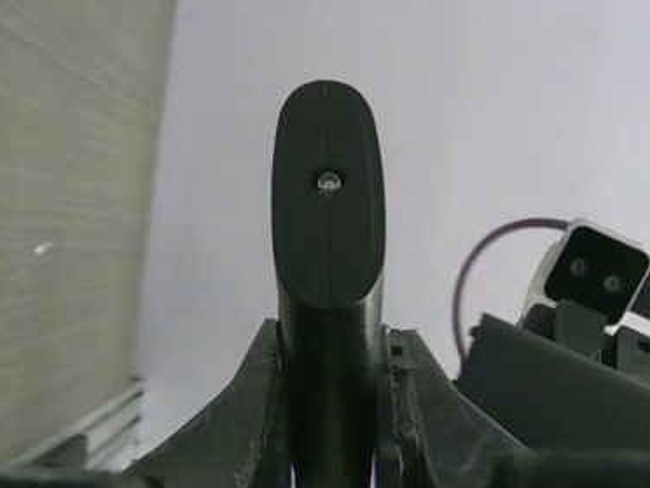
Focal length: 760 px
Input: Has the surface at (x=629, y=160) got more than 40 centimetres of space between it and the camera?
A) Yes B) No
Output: A)
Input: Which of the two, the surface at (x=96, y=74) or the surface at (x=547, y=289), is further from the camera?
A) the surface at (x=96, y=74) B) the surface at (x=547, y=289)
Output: A)
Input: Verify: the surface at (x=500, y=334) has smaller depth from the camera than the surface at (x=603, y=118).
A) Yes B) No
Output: A)
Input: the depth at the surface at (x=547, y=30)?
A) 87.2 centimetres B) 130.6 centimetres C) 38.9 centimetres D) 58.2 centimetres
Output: A)
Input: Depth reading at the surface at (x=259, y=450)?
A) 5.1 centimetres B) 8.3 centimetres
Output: B)
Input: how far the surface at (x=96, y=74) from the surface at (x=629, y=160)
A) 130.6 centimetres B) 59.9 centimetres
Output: B)
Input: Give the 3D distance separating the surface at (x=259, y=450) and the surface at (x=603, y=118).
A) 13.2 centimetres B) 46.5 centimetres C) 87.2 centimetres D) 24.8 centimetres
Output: C)
